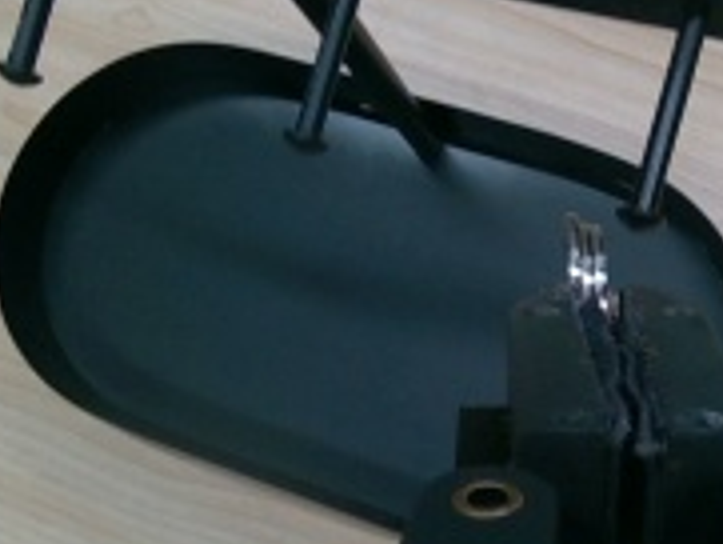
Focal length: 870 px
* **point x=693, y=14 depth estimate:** 7 in
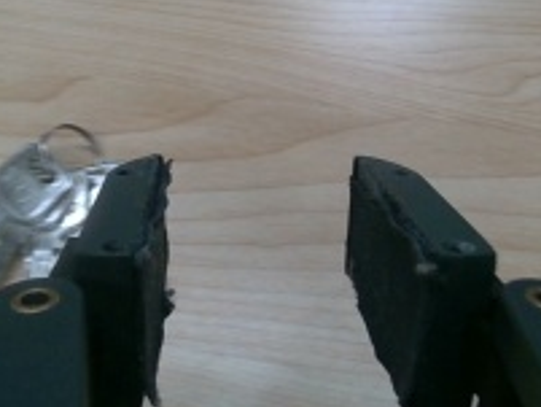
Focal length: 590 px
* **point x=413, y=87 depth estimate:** 8 in
